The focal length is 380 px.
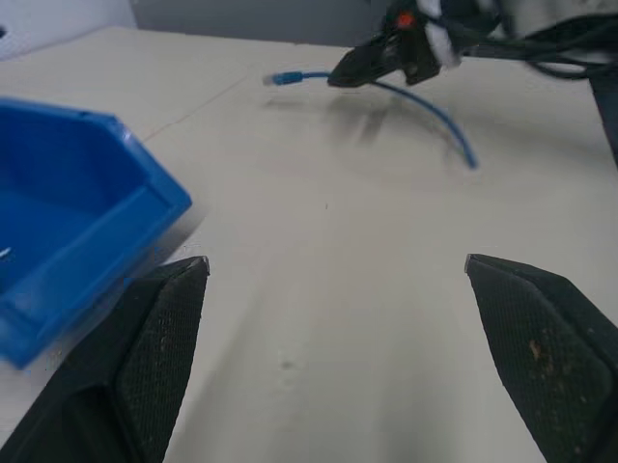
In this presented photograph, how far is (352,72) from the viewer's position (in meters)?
0.311

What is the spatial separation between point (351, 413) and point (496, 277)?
0.102 m

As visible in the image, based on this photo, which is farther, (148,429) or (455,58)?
(455,58)

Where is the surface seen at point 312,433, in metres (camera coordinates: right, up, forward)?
(0.001, -0.082, 0.154)

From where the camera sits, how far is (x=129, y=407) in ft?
0.194

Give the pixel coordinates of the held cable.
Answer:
[443, 115]

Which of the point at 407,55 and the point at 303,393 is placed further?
the point at 407,55

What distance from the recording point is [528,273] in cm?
7.7

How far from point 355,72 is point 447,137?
102 mm

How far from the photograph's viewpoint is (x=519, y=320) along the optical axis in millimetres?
77

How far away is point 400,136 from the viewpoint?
1.137 ft

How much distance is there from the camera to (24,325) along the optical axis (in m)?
0.145

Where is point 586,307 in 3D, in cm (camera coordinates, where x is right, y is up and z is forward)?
(5.0, -1.3, 6.7)

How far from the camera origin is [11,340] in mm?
141

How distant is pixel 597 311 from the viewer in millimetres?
67

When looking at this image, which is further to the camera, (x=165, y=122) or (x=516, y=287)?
(x=165, y=122)

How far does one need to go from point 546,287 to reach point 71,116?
23.7 cm

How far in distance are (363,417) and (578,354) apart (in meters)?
0.113
